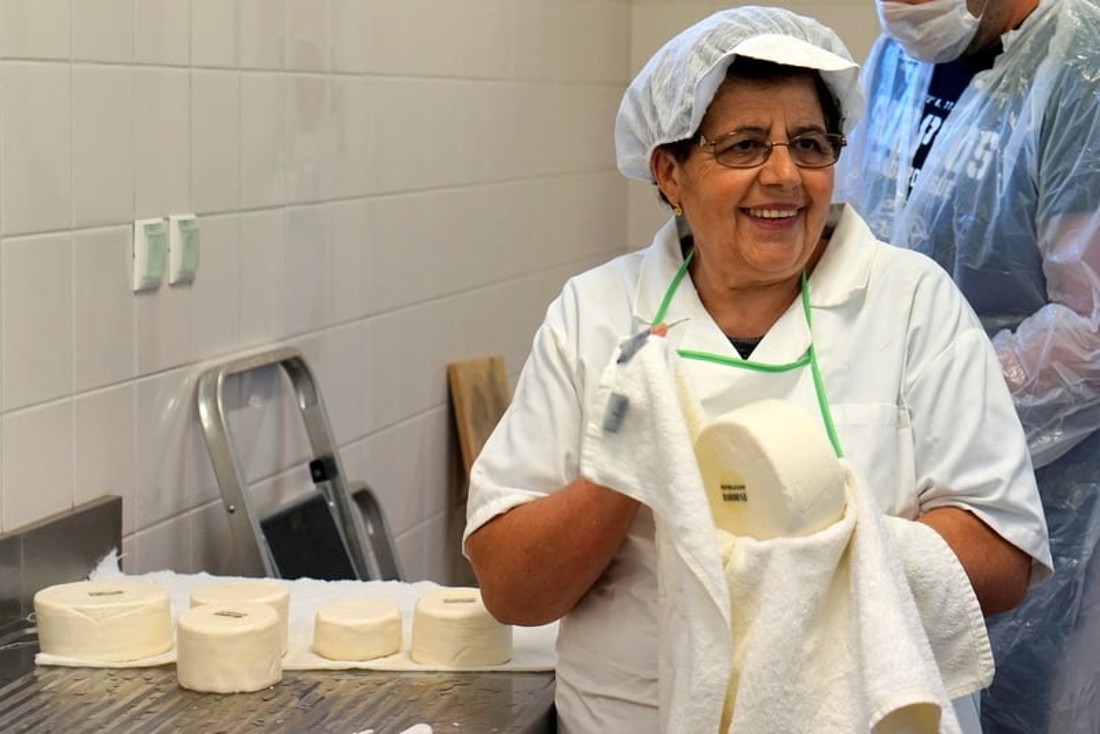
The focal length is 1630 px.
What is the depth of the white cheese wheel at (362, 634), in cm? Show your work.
Edges: (313, 630), (402, 630)
Physical span ≈ 10.9 cm
Apparent span = 402 − 313 = 89 px
Distance from the camera = focal length × physical span ÷ apparent span = 1630 × 10.9 ÷ 89 = 199.6 cm
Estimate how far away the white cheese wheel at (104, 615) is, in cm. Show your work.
Edges: (35, 624), (172, 617)
Physical span ≈ 16.5 cm
Apparent span = √((172 − 35)² + (624 − 617)²) = 137 px
Distance from the camera = focal length × physical span ÷ apparent span = 1630 × 16.5 ÷ 137 = 196.3 cm
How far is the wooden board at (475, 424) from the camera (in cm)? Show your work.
Edges: (450, 362), (469, 474)
Physical span ≈ 25.3 cm
Apparent span = √((469 − 450)² + (474 − 362)²) = 114 px
Distance from the camera = focal length × physical span ÷ apparent span = 1630 × 25.3 ÷ 114 = 361.7 cm
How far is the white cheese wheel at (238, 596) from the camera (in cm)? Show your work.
Edges: (190, 592), (288, 642)
Physical span ≈ 13.8 cm
Apparent span = √((288 − 190)² + (642 − 592)²) = 110 px
Distance from the camera = focal length × physical span ÷ apparent span = 1630 × 13.8 ÷ 110 = 204.5 cm
